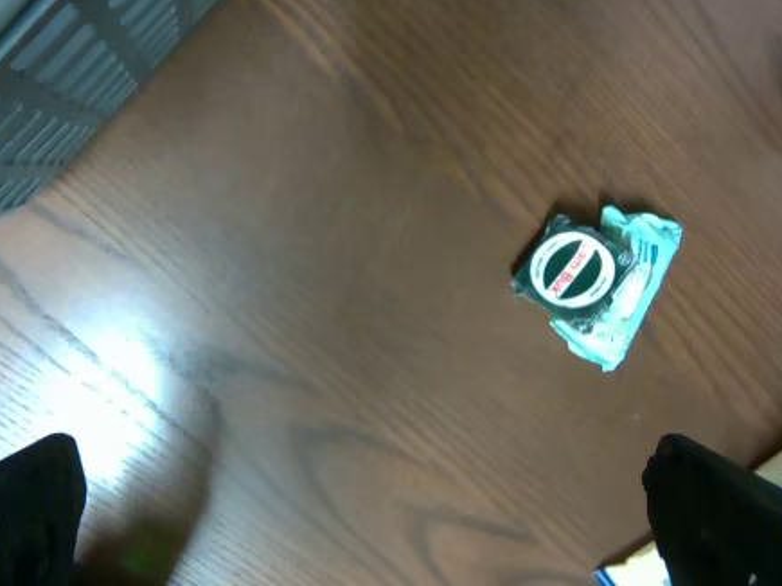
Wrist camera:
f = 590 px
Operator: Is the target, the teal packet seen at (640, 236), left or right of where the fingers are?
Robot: My answer: right.
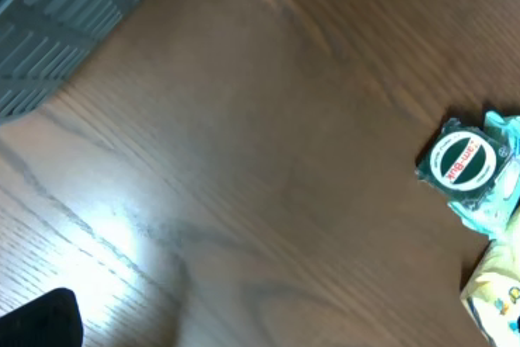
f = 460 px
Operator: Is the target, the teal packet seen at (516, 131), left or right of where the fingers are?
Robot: My answer: right.
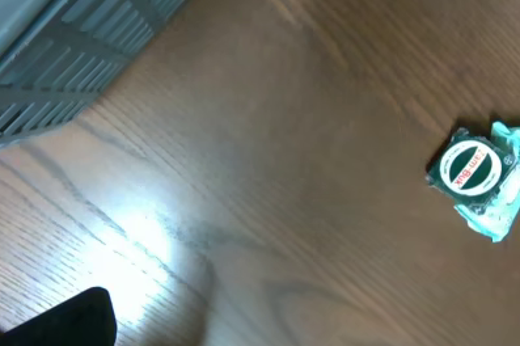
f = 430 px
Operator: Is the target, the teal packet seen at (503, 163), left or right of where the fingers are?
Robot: My answer: right.
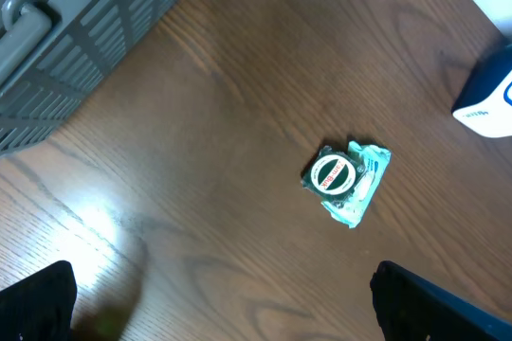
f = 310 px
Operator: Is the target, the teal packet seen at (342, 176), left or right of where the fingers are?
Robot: My answer: right.
